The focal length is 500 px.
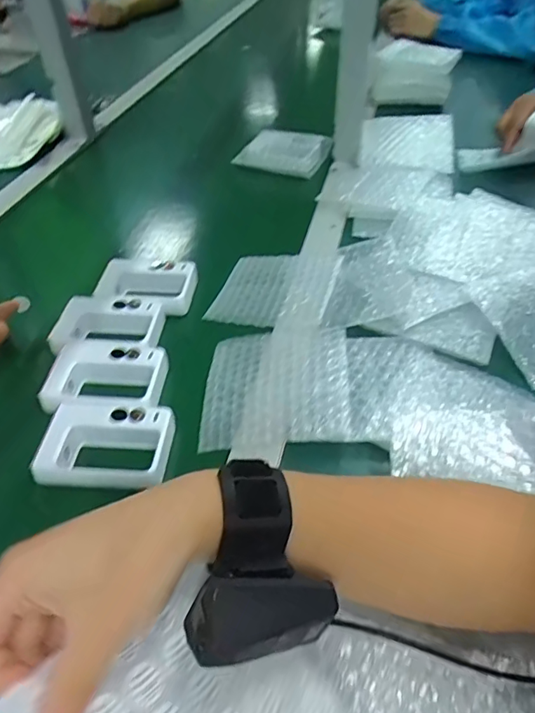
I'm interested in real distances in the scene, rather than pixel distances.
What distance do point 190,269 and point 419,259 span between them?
0.794 ft

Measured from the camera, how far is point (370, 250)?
21.55 inches

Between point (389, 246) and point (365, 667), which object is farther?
point (389, 246)

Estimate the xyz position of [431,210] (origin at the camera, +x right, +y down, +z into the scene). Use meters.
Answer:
(0.188, -0.168, 0.575)

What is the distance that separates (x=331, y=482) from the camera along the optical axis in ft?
0.917

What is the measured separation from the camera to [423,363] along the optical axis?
44.6 centimetres

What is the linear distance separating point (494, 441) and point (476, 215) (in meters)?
0.300

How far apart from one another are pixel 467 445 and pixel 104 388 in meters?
0.314

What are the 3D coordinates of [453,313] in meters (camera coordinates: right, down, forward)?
(0.179, -0.041, 0.482)

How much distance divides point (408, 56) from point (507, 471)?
719 millimetres

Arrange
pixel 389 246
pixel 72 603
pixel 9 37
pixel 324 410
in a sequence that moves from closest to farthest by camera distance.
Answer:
1. pixel 72 603
2. pixel 324 410
3. pixel 389 246
4. pixel 9 37

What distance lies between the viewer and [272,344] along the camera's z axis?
0.465 metres

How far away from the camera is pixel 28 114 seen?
2.696 ft

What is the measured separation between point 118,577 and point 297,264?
384mm

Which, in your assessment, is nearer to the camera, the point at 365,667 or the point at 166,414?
the point at 365,667

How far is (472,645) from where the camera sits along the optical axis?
0.296 metres

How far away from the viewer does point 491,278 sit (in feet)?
1.637

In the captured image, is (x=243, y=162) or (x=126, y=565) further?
(x=243, y=162)

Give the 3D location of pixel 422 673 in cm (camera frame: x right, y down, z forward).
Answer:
(8.5, 17.5, 27.5)

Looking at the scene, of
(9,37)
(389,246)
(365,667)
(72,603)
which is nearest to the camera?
(72,603)

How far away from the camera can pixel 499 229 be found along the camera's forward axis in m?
0.539

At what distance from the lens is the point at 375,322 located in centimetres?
47.2

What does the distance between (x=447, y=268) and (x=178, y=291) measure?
282mm
